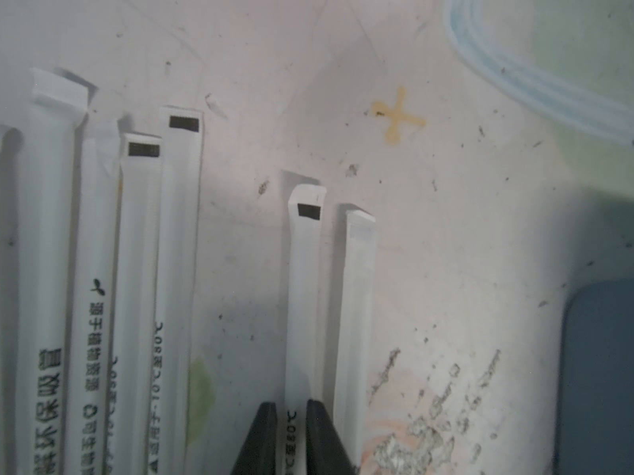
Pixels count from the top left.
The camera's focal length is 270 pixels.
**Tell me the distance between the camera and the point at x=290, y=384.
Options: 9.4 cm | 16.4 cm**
9.4 cm

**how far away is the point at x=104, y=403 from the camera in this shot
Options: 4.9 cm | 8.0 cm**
8.0 cm

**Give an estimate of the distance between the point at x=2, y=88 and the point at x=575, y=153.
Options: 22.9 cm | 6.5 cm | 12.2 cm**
22.9 cm

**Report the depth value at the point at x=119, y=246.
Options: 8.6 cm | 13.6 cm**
8.6 cm

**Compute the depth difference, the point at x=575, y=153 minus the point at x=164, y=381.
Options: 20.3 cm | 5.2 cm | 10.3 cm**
5.2 cm

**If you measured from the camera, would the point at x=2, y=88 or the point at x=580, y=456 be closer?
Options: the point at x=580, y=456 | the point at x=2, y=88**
the point at x=2, y=88

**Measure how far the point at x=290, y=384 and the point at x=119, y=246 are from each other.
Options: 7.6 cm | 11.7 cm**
7.6 cm

